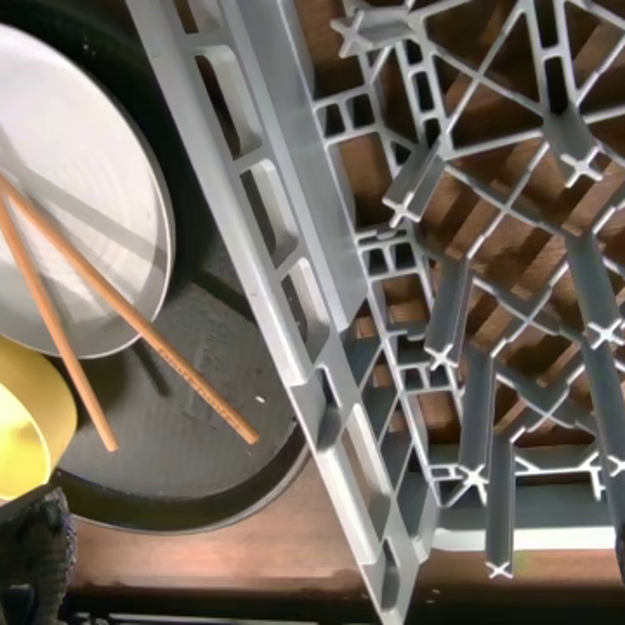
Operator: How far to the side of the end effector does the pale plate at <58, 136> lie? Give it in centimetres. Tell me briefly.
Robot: 14.9 centimeters left or so.
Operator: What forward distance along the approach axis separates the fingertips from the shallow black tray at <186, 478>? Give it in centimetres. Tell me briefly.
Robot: Close to 24.4 centimeters.
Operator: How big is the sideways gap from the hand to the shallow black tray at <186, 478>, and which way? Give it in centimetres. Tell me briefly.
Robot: 10.9 centimeters left, approximately.
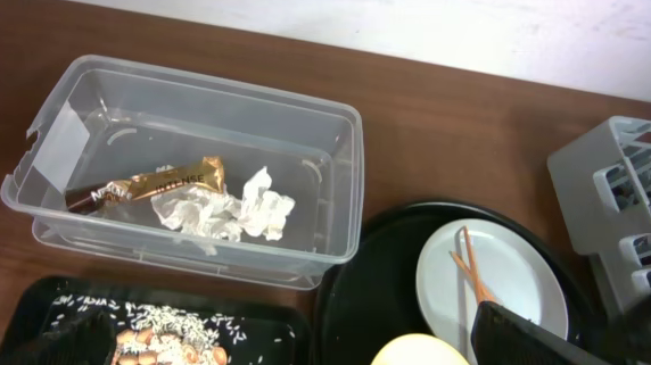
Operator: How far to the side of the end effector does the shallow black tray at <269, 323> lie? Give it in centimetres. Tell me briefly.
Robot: 2.9 centimeters left or so.
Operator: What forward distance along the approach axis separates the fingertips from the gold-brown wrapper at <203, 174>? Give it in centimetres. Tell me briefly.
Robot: Close to 30.1 centimeters.
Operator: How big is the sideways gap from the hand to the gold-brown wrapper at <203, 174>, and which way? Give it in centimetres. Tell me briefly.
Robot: 10.2 centimeters left, approximately.
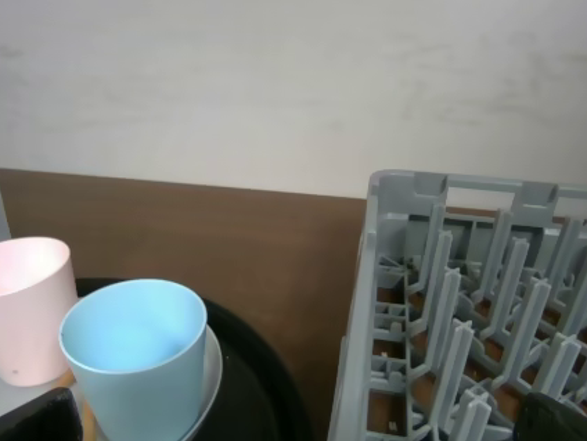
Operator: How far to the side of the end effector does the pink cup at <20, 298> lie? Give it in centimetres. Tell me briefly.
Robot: 16.3 centimeters left or so.
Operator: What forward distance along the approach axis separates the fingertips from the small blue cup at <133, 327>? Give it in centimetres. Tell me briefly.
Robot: Close to 16.0 centimeters.
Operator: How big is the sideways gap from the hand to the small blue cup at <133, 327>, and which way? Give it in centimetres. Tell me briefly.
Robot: 9.9 centimeters left, approximately.
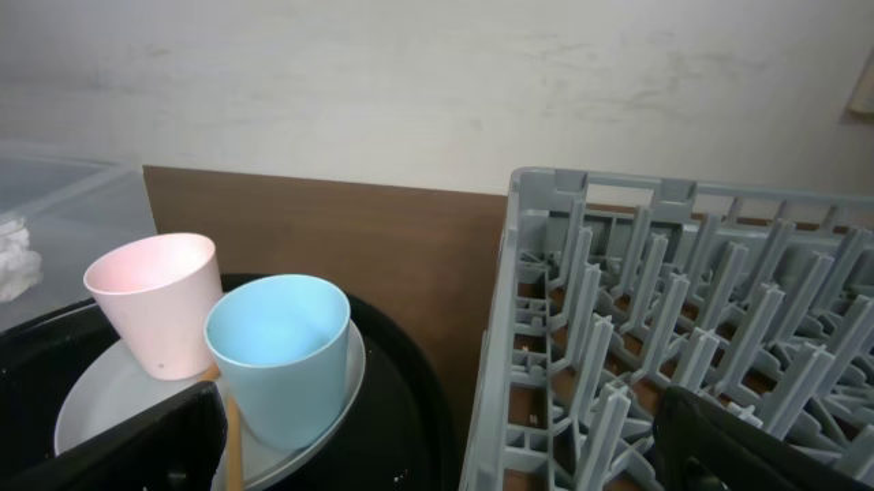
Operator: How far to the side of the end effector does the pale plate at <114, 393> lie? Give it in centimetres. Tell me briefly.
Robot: 21.6 centimeters left or so.
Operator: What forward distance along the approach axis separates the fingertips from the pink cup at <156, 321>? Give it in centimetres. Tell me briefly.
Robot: Close to 15.4 centimeters.
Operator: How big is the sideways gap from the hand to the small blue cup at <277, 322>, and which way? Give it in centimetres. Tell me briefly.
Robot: 9.8 centimeters left, approximately.
